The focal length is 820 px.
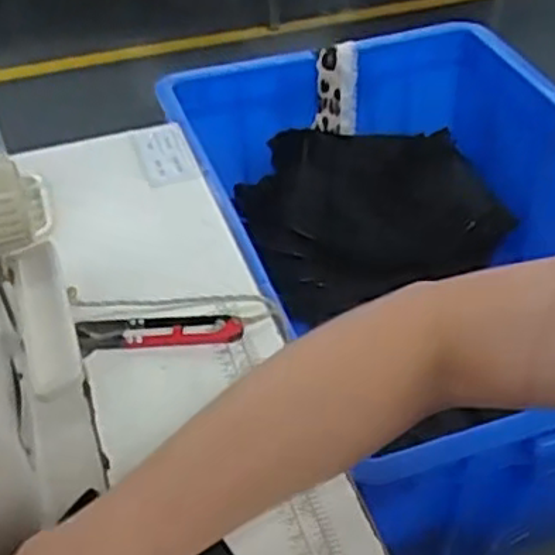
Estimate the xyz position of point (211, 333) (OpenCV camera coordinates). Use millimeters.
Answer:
(-38, 33, 476)

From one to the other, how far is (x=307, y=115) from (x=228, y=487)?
632 millimetres

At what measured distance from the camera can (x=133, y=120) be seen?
2719 mm

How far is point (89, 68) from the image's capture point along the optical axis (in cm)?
254.2

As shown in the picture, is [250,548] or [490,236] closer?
[250,548]

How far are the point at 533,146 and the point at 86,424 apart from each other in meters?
0.62

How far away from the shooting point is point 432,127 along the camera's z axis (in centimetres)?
94.1

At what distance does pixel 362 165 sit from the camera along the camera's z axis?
2.922ft

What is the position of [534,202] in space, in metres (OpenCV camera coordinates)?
(0.272, -0.079, 0.852)

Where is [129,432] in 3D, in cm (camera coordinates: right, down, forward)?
(-7.7, 8.1, 42.9)

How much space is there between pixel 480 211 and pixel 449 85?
170 millimetres

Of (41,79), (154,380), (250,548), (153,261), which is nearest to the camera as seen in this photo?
(250,548)

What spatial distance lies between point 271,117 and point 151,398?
1.672 ft

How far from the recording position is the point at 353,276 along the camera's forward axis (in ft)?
2.73

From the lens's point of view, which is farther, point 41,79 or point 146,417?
point 41,79

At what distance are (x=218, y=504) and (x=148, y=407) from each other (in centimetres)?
12.6

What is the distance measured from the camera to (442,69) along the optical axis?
0.93m

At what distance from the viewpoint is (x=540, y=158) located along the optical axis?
0.87 metres

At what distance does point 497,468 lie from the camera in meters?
0.50

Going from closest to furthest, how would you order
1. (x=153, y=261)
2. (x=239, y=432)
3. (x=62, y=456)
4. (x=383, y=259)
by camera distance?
(x=239, y=432) → (x=62, y=456) → (x=153, y=261) → (x=383, y=259)

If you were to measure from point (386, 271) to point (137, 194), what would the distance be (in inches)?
13.17

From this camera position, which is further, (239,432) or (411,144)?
(411,144)

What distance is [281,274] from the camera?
2.703 feet
